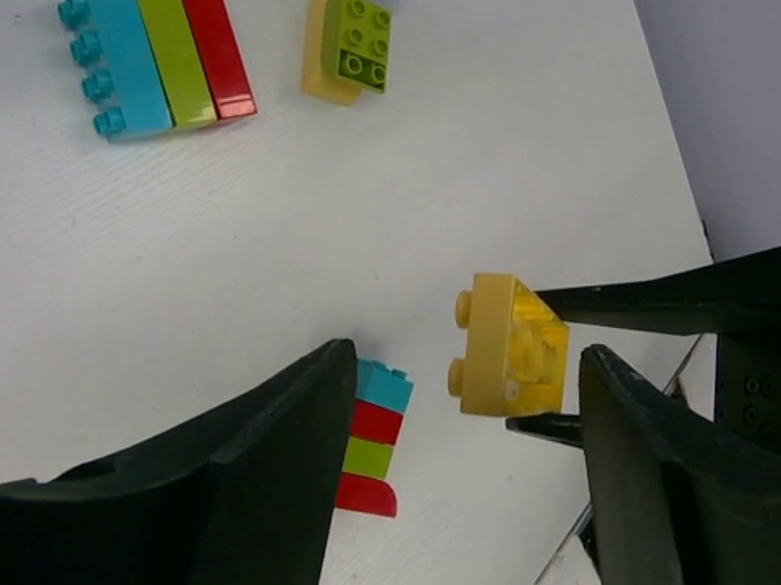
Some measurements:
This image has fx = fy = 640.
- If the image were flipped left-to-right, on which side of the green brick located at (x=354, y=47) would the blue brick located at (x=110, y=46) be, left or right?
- Right.
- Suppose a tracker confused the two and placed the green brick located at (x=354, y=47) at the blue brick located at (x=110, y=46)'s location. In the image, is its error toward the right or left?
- Left.
